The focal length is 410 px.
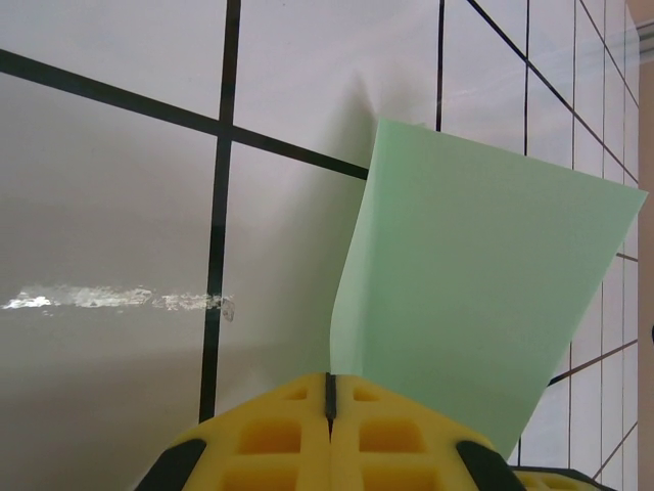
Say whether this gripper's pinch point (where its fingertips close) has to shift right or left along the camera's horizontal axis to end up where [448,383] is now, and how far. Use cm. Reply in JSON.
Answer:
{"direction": "right", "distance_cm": 3.8}

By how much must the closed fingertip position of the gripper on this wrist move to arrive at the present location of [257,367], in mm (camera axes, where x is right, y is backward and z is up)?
(-19, -12, 3)

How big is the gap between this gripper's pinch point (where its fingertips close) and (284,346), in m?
0.02

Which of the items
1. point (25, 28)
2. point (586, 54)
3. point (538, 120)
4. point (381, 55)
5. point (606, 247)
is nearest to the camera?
point (25, 28)

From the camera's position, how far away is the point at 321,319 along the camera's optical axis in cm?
12.2

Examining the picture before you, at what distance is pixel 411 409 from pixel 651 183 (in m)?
0.66

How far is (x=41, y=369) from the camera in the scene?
0.239ft

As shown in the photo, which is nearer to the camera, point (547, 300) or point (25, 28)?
point (25, 28)

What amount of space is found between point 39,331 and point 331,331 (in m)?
0.08

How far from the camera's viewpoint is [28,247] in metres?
0.07

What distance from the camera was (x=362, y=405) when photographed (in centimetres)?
7.5

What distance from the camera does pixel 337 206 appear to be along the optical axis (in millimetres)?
127

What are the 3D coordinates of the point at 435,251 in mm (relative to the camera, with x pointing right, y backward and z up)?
(35, -126, -1)

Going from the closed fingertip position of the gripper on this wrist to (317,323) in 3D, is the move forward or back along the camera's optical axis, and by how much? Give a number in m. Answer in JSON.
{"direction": "forward", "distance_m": 0.027}

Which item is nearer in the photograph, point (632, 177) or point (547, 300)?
point (547, 300)

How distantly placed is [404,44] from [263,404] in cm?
13.9

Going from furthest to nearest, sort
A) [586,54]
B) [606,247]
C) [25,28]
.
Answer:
[586,54], [606,247], [25,28]

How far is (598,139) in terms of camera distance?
0.37 metres

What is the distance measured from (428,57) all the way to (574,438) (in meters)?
0.30

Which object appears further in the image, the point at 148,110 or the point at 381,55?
the point at 381,55

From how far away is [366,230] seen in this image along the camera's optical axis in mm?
130

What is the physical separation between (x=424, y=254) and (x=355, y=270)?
0.074 feet

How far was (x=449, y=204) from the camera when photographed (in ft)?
0.41

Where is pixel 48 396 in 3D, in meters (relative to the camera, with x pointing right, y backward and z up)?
(-0.051, -0.074, -0.027)

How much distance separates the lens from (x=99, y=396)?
7.9 centimetres

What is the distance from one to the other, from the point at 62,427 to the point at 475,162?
121 mm

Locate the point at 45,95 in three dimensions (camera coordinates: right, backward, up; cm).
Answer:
(-5.1, -7.4, 2.8)
